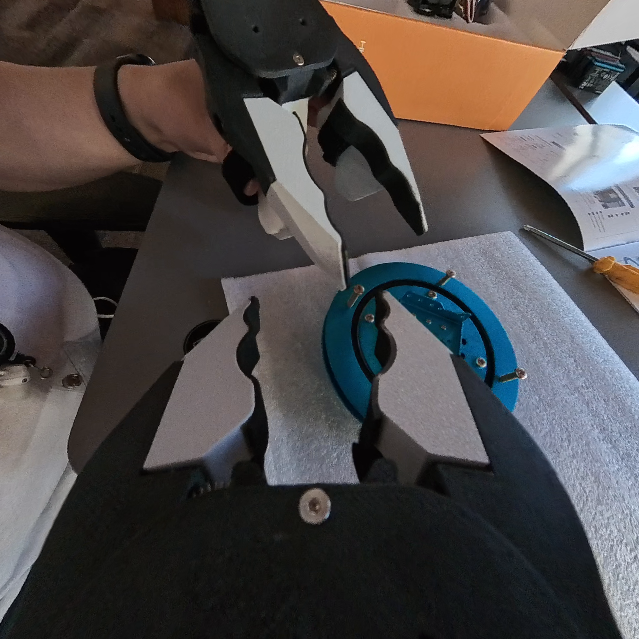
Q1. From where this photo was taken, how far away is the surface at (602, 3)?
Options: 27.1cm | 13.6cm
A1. 27.1cm

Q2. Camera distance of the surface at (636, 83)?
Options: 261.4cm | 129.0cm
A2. 129.0cm

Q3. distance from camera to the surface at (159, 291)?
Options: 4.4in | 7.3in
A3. 7.3in

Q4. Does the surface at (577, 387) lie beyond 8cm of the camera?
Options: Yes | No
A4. Yes

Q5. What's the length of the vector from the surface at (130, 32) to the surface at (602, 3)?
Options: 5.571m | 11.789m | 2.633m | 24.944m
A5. 2.633m

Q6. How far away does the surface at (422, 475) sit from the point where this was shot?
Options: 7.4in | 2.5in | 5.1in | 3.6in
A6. 2.5in

